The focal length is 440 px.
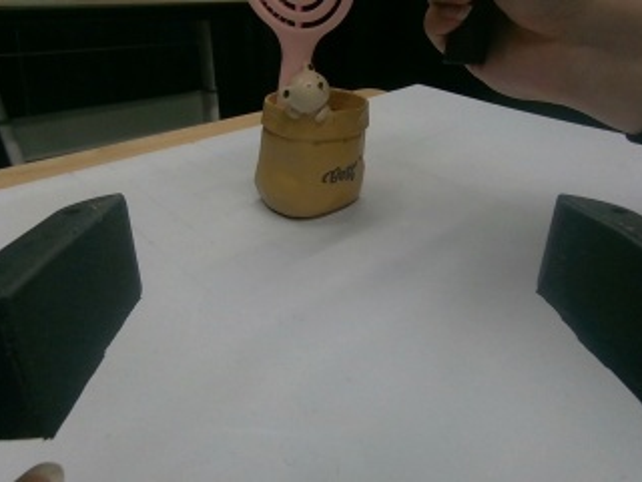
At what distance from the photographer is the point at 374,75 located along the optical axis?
1.57m

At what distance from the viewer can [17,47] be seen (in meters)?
1.39

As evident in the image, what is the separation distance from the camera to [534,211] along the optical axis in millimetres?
349

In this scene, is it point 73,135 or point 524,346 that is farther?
point 73,135

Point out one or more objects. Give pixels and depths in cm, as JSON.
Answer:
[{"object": "holder", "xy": [311, 163], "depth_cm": 30.0}, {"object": "brush", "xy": [299, 19], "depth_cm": 27.5}]

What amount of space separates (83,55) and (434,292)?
1.71 metres

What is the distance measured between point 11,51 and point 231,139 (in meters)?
1.38

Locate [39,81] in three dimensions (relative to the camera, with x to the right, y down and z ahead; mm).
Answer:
(-960, -544, 1466)

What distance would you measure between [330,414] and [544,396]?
9.8 centimetres

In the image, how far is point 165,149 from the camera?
0.44 meters

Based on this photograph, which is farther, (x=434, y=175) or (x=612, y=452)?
(x=434, y=175)

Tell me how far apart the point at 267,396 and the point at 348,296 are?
0.08 metres

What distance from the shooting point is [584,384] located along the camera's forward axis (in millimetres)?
203

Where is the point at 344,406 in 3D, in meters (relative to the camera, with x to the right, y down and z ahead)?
(0.010, 0.072, 0.188)

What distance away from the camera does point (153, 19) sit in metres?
1.12

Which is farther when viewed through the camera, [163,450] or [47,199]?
[47,199]

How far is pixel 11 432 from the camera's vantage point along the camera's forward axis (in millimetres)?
62

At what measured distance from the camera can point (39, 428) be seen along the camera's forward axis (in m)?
0.06
